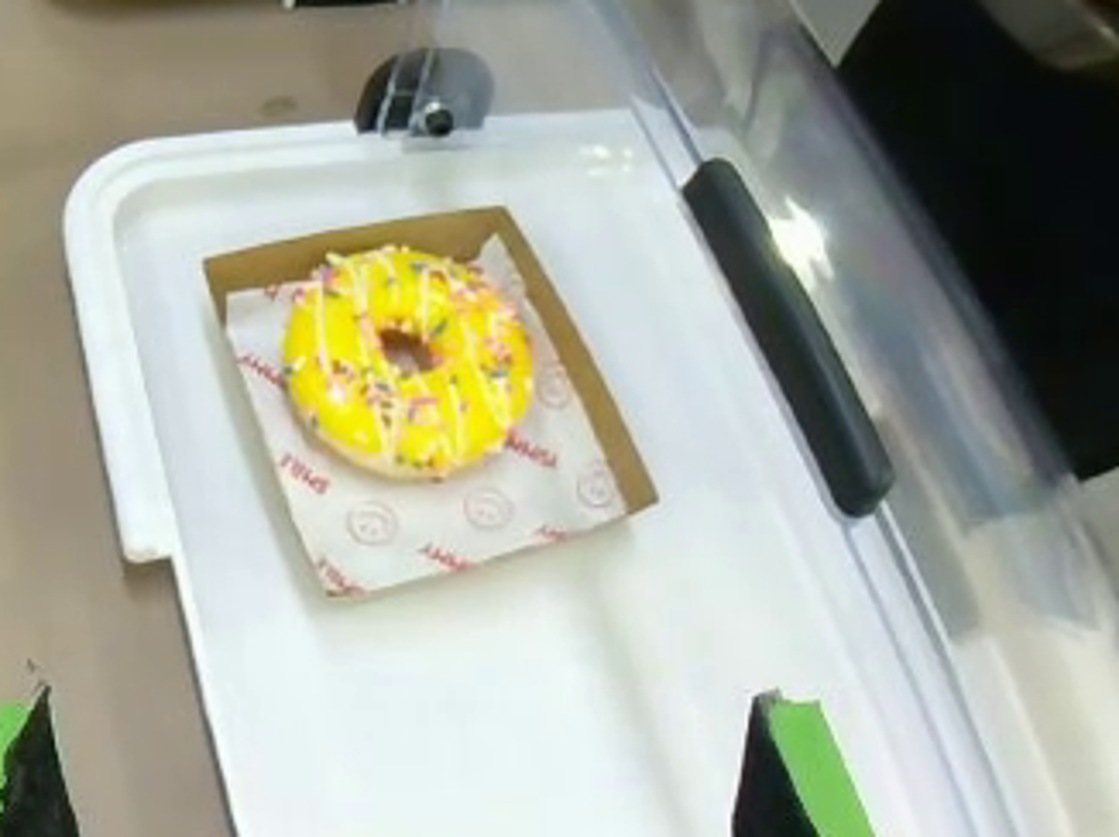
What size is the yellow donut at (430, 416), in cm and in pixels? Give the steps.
Real size ≈ 9.2 cm
Edge pixels: (283, 363), (530, 363)
Apparent size = 530 - 283 = 247 px
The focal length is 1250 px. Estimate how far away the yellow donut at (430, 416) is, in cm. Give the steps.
Depth = focal length · real size / apparent size = 1250 · 9.2 / 247 = 46.6 cm
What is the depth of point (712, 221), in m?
0.289
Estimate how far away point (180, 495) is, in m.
0.427
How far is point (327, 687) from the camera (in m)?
0.404
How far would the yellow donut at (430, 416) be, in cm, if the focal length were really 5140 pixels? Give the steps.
Depth = focal length · real size / apparent size = 5140 · 9.2 / 247 = 191.4 cm
